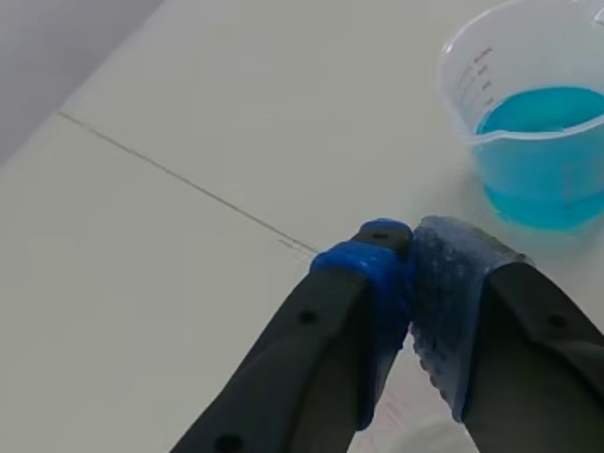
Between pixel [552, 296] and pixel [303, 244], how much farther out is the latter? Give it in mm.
316 millimeters
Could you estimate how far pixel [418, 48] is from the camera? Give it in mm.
450 millimeters
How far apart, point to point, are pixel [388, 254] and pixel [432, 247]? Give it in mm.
8 millimeters
